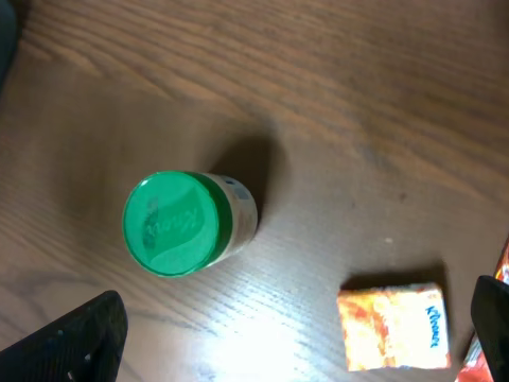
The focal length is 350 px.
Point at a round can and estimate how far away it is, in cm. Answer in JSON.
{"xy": [191, 215], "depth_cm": 20.7}
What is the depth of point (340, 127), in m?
0.274
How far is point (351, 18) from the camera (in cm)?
27.4
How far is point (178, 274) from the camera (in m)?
0.207
